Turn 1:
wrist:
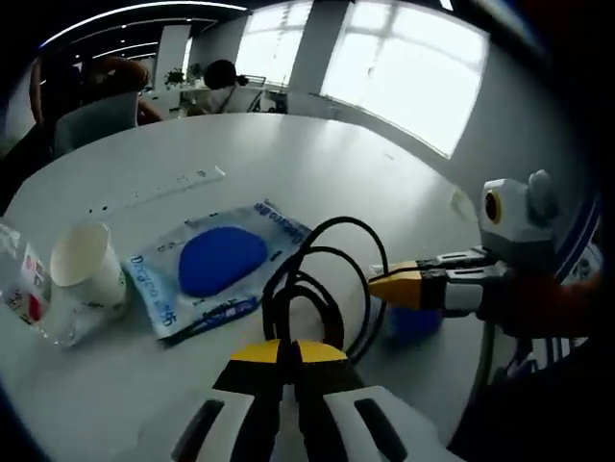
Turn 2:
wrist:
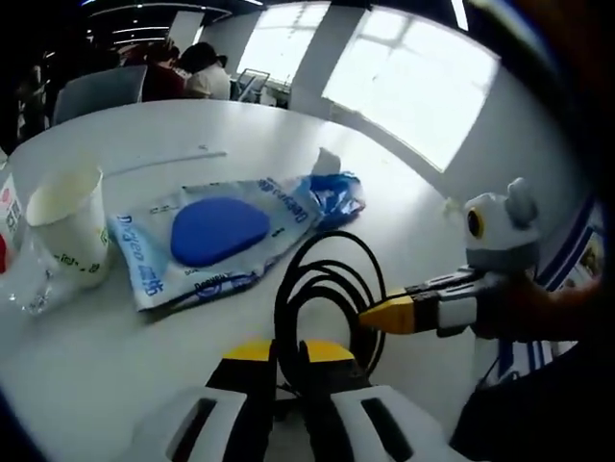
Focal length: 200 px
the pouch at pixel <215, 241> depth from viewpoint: 17.9cm
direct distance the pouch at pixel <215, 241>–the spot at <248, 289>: 5.4cm
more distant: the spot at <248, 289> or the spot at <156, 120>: the spot at <156, 120>
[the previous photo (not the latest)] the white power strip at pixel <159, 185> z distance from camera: 29.7cm
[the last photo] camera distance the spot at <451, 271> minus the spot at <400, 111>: -135.2cm
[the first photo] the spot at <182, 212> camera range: 26.4cm
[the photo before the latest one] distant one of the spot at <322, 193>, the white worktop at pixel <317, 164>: the white worktop at pixel <317, 164>
